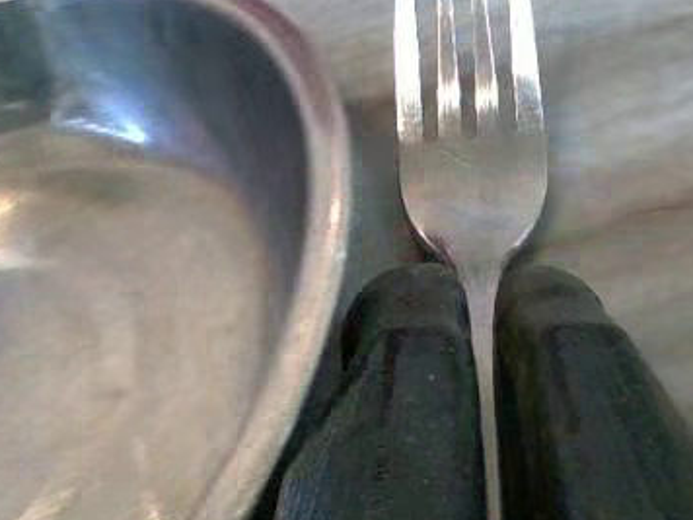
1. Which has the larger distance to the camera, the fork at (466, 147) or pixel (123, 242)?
Pixel (123, 242) is further.
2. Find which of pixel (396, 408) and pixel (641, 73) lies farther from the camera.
Pixel (641, 73) is further.
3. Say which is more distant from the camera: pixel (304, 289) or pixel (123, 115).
Looks like pixel (123, 115).
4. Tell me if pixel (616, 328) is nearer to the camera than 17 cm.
yes
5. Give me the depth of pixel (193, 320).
I'd estimate 13.0 cm.
